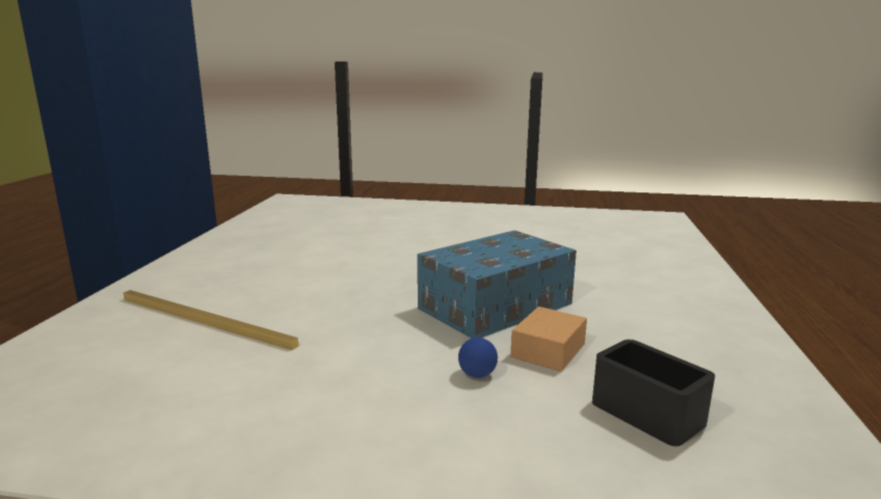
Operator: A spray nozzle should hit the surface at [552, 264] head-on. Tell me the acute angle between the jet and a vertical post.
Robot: Around 90 degrees
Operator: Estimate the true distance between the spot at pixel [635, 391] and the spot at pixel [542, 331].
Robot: Around 13 centimetres
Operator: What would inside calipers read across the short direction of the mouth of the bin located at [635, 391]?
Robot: Around 4 centimetres
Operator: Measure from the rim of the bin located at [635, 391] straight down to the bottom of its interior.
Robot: Around 4 centimetres
